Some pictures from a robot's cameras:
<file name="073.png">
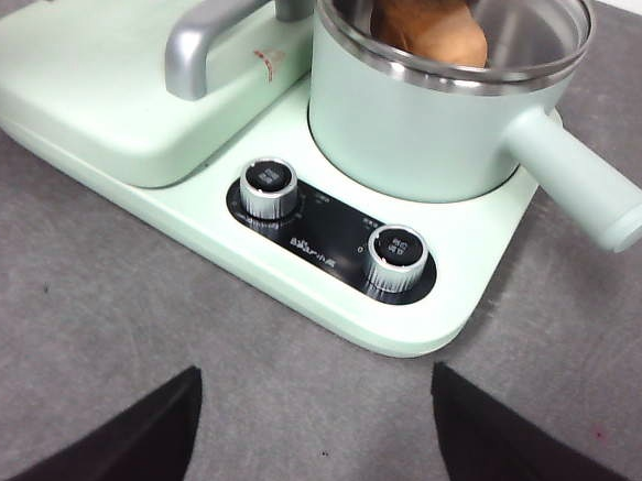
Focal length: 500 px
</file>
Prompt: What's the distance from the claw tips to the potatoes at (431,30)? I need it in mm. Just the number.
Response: 240

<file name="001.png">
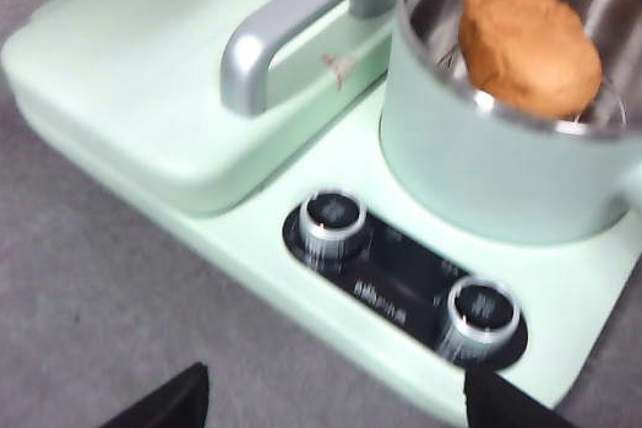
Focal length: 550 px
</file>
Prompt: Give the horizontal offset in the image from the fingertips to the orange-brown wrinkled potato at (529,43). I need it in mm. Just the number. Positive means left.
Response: -92

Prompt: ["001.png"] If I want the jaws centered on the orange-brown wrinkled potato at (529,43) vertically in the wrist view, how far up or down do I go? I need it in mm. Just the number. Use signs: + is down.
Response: -67

